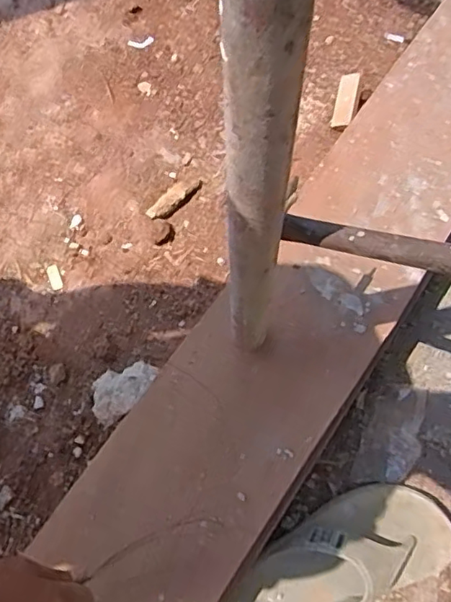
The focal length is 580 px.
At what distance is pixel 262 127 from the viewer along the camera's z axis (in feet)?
0.989

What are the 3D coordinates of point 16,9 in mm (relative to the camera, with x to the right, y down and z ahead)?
(-387, -538, 1029)

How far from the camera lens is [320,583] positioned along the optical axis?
712mm

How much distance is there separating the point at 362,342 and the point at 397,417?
144 mm

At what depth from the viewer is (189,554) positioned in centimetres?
60.3

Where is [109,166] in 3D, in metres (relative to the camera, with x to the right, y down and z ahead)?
(-0.195, -0.224, 0.939)

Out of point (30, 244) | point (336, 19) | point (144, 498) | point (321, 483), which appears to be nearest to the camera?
point (144, 498)

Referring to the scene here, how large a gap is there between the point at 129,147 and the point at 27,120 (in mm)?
179

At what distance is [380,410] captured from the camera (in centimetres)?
79.9

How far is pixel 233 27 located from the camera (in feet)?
0.813

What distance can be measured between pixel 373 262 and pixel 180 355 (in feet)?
0.884

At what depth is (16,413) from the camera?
806mm

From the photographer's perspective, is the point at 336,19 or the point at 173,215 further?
the point at 336,19

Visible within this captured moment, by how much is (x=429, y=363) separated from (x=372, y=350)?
17.0 centimetres

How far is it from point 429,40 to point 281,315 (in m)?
0.503

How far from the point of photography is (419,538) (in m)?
0.729

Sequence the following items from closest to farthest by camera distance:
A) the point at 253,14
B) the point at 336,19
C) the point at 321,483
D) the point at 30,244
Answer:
the point at 253,14
the point at 321,483
the point at 30,244
the point at 336,19

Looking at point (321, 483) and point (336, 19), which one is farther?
point (336, 19)

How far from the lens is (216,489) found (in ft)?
2.101

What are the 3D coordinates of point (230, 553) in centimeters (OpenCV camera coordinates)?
(0.3, 25.8, 60.3)

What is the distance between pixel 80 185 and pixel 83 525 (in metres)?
0.535

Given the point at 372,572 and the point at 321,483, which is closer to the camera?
the point at 372,572

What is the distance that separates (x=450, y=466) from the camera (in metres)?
0.782
